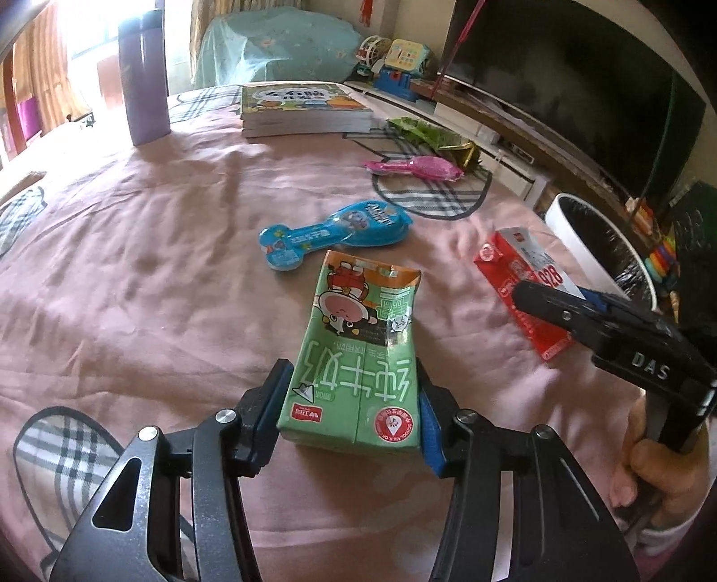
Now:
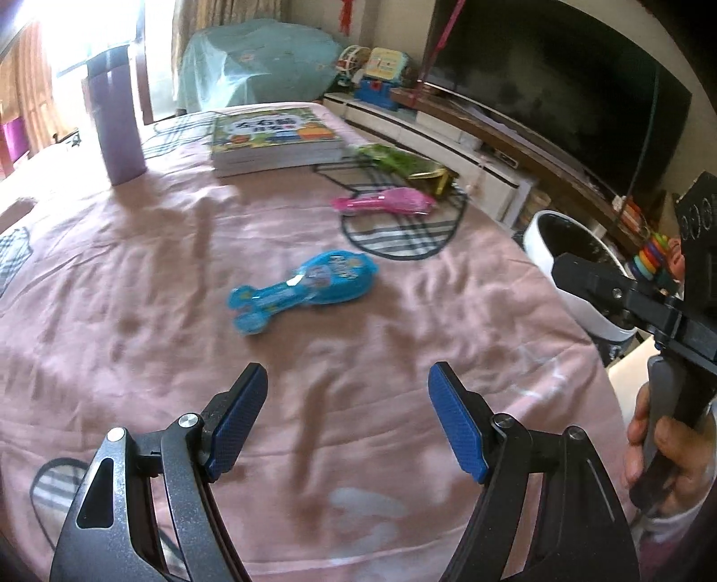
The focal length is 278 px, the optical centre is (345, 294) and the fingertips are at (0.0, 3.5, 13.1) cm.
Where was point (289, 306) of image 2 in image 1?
[324, 246]
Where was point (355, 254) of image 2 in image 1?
[390, 205]
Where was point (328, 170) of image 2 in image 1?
[357, 138]
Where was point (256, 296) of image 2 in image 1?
[290, 235]
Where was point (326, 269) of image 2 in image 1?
[362, 214]
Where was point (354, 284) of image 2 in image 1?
[391, 231]
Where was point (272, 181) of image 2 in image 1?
[302, 143]
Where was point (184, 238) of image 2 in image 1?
[212, 185]
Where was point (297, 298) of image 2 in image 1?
[333, 239]
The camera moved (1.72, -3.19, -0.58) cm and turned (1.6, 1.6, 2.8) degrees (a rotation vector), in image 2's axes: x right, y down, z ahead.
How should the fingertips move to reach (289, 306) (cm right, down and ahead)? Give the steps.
Match in image 1: (324, 246)
Lens distortion: small
With the camera's turn undone = (324, 246) rotated by (-1.6, -1.6, -2.8) degrees = (314, 255)
Disparity in y = 255 − 306 = -51 px
Pixels from centre = 255 − 294 = -39 px
Depth = (focal length × move down − pixels from centre × move ahead) ÷ disparity = (278 × (-3.19) − (-39) × (-0.58)) ÷ (-51) = (-886.82 − 22.62) ÷ (-51) = -909.44 ÷ (-51) = 17.8 cm
Right of the camera = (x − centre x) × depth ÷ focal length = (289 − 345) × 17.8 ÷ 278 = -3.6 cm
Down from the camera = (y − centre y) × depth ÷ focal length = (306 − 294) × 17.8 ÷ 278 = 0.8 cm
Offset = (right, down, depth) − fingertips = (-3.6, 0.8, 17.8) − (0.0, 3.5, 13.1) = (-3.6, -2.7, 4.7) cm
Between the fingers? no
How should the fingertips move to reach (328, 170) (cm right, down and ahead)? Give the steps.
Match in image 1: (357, 138)
Lens distortion: too large to triangulate
Estimated depth ≈ 29.9 cm
Right of the camera ≈ -1.9 cm
Down from the camera ≈ -14.3 cm
Offset = (right, down, depth) − fingertips = (-1.9, -14.3, 29.9) − (0.0, 3.5, 13.1) = (-1.9, -17.8, 16.8) cm
Between the fingers? no
